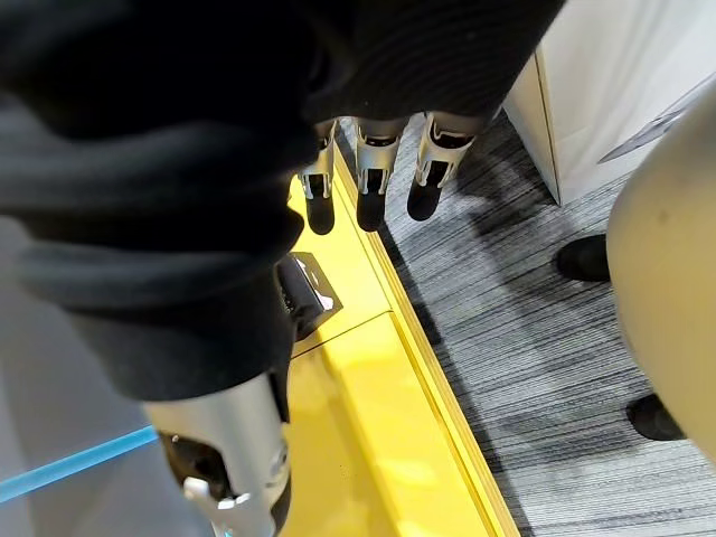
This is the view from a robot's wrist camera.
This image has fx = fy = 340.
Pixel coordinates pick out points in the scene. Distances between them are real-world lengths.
distance the spot at (270, 459) to the spot at (491, 71)	10.4 centimetres
camera-to-grey striped floor at (538, 336) distance	56.8 centimetres
depth of the spot at (491, 71)	6.9 centimetres
